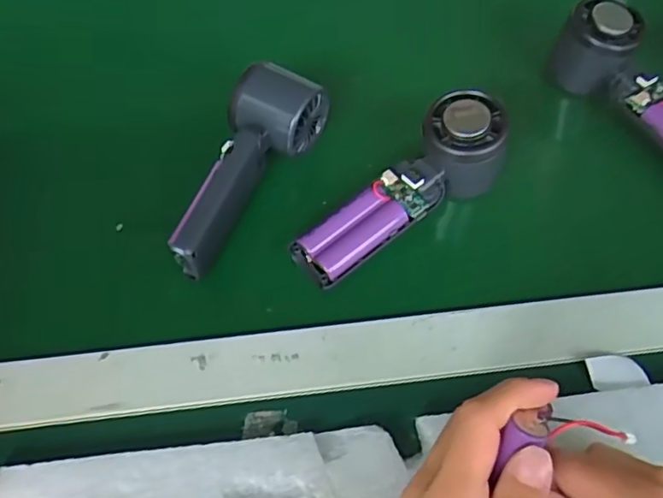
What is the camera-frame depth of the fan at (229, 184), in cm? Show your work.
Opposite edges: (291, 71), (193, 279)
Physical size across the line of sight ~ 15.4 cm
Size in the image = sqrt((291 - 193)**2 + (279 - 71)**2) = 230 px
Focal length ~ 610 px
Depth = focal length * physical size / size in the image = 610 * 15.4 / 230 = 40.8 cm
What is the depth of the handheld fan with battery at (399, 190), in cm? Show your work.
Opposite edges: (318, 284), (501, 104)
Physical size across the line of sight ~ 17.0 cm
Size in the image = sqrt((501 - 318)**2 + (284 - 104)**2) = 257 px
Depth = focal length * physical size / size in the image = 610 * 17.0 / 257 = 40.4 cm
